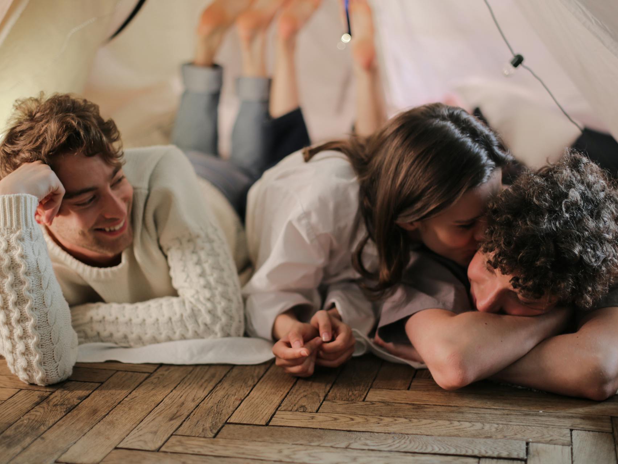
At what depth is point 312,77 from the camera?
239 centimetres

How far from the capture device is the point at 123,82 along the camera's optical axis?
197 cm

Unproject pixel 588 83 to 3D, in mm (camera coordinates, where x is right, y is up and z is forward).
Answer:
(576, 305, 1286)

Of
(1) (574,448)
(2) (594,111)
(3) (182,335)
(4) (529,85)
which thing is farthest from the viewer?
(4) (529,85)

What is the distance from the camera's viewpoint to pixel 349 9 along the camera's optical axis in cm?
206

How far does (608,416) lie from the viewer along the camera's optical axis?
98 centimetres

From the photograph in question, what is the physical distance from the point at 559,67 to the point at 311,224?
996 millimetres

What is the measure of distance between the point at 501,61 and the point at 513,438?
1.39 m

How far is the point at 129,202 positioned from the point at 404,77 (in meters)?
1.34

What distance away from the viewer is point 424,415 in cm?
102

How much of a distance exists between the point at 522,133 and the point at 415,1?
55cm

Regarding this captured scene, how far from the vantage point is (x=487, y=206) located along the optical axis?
1129mm

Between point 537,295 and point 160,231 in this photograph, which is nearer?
point 537,295

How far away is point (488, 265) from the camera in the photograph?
107 cm

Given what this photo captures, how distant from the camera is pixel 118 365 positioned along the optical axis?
1253 millimetres

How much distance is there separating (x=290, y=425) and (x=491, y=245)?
44cm

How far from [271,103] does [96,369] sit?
113cm

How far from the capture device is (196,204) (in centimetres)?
137

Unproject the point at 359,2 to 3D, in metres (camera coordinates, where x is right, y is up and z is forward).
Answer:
(0.16, 0.75, 2.04)

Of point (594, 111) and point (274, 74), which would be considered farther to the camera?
point (274, 74)

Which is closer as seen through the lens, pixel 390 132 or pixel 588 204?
pixel 588 204

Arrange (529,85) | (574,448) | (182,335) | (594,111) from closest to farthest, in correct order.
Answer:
(574,448), (182,335), (594,111), (529,85)

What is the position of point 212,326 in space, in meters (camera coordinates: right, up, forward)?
(-0.20, -0.19, 1.29)
